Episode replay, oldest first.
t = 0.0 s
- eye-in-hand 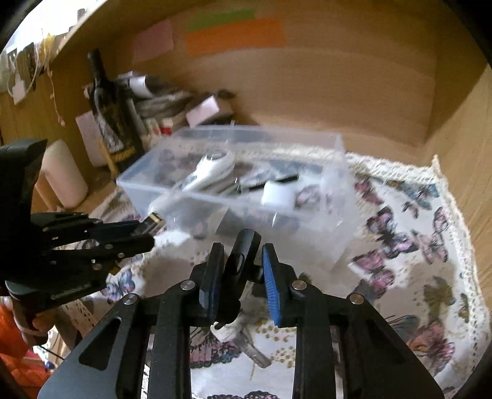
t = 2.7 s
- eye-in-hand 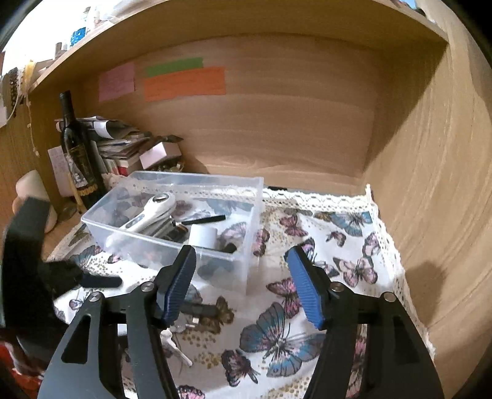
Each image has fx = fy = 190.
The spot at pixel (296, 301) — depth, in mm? Around 204 mm.
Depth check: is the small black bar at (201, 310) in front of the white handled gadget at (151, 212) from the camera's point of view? Yes.
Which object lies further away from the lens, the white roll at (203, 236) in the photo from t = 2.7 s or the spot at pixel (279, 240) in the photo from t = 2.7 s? The spot at pixel (279, 240) in the photo from t = 2.7 s.
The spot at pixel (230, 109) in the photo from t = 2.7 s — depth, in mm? Around 365 mm.
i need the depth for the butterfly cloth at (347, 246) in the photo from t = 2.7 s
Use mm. Around 269 mm.
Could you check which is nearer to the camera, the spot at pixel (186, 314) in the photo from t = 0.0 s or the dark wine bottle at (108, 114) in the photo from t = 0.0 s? The spot at pixel (186, 314) in the photo from t = 0.0 s.
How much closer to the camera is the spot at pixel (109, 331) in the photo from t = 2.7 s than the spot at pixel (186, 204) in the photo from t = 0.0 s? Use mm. 121 mm.
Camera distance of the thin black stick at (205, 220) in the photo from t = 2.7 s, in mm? Around 321 mm.
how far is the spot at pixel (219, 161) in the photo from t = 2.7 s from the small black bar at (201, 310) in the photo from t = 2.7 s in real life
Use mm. Around 331 mm.
